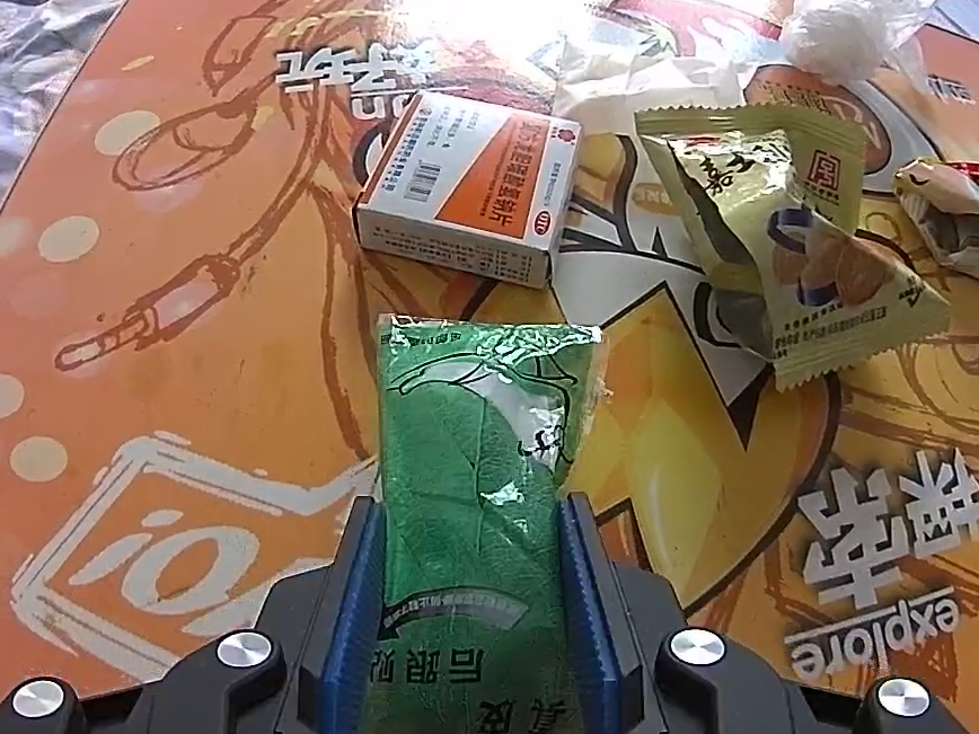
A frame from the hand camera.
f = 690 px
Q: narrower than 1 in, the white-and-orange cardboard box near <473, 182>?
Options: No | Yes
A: No
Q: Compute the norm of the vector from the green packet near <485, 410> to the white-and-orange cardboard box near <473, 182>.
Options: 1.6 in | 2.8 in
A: 2.8 in
